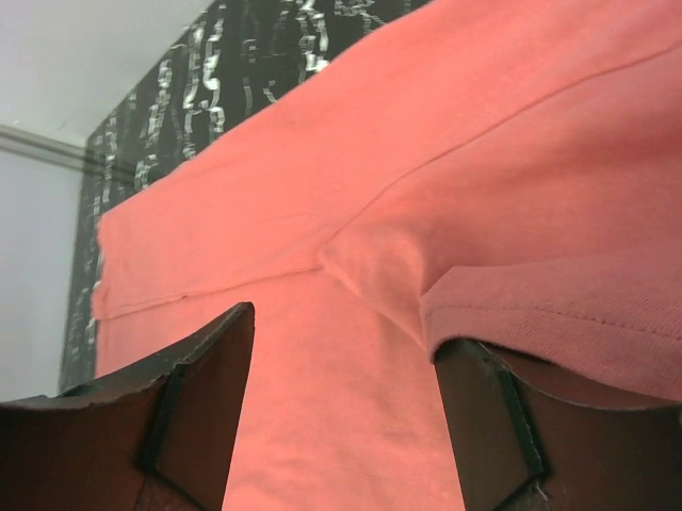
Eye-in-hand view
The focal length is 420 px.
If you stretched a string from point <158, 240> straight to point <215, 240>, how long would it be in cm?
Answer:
10.8
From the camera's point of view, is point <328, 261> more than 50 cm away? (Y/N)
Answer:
N
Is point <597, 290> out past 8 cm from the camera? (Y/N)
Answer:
Y
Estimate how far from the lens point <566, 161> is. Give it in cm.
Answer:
17.1
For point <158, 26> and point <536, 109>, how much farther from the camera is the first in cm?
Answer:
28.5
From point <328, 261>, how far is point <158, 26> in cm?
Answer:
39.9
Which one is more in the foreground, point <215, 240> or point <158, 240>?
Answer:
point <215, 240>
